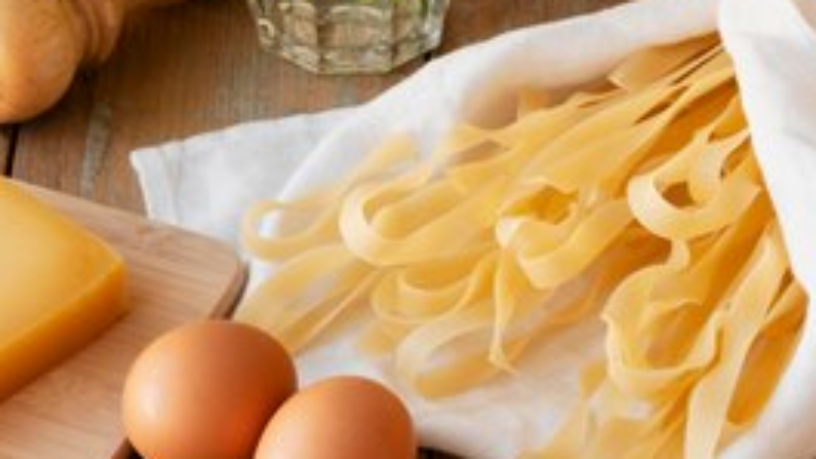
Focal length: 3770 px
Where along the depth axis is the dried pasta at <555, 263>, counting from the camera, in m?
1.31
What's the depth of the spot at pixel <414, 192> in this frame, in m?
1.35
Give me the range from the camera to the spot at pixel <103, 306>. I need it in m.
1.34
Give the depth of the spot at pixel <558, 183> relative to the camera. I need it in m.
1.33
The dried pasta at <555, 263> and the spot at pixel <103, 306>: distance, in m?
0.16
